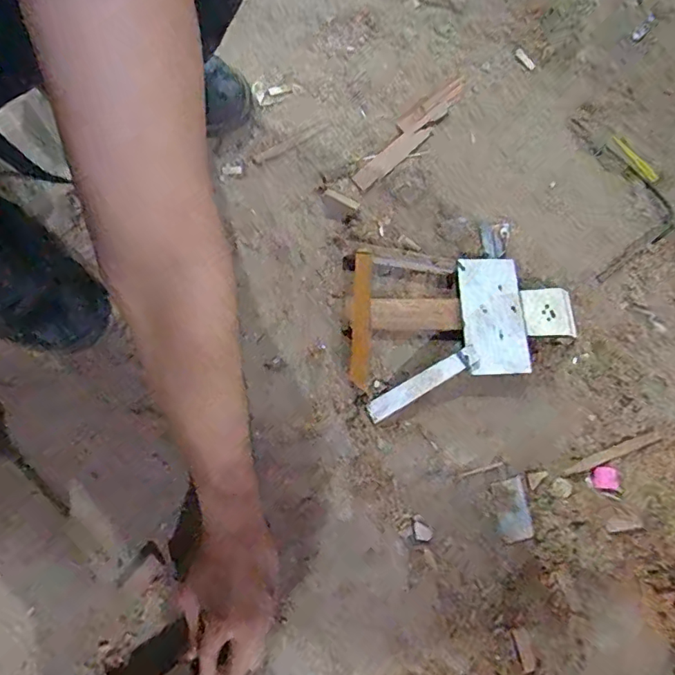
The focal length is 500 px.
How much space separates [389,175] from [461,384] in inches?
10.06

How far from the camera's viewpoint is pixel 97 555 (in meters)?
0.495

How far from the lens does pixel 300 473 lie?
49.9cm

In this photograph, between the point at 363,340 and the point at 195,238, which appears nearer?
the point at 195,238

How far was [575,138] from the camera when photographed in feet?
1.833

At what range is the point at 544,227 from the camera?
553 millimetres

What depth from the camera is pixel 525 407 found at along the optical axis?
1.670ft

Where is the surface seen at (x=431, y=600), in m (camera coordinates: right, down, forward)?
(0.088, 0.245, 0.471)

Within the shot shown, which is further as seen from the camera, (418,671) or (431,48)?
(431,48)

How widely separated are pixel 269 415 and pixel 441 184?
0.322 m

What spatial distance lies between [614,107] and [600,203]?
136 mm

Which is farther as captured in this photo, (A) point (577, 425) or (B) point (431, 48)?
(B) point (431, 48)

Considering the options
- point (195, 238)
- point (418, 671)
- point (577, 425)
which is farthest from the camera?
point (577, 425)

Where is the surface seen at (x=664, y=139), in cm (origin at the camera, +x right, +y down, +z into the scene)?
(38.8, -23.6, 57.1)

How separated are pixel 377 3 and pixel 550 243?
0.373 metres

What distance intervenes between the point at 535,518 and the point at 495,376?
0.141m

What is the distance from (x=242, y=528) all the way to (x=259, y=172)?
384mm

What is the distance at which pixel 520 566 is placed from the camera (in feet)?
1.553

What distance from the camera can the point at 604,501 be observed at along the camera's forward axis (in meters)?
0.479

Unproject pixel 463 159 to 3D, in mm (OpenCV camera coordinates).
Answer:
(149, -210, 577)

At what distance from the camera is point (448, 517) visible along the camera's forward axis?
0.490m

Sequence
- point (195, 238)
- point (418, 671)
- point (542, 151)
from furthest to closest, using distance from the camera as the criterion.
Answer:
point (542, 151), point (418, 671), point (195, 238)

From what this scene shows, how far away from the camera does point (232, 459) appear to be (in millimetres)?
405
